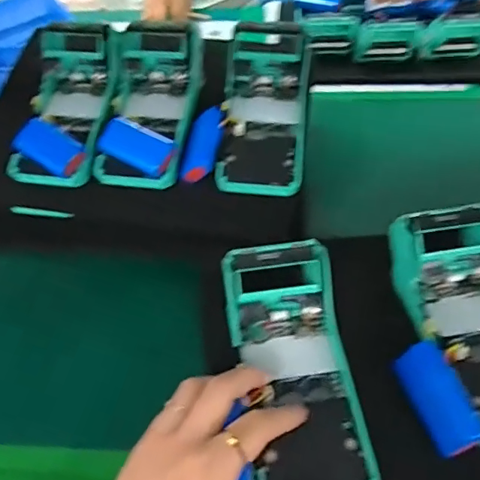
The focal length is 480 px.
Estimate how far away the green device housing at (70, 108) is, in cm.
47.9
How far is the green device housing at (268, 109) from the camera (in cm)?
45.4
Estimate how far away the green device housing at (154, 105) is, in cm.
47.0
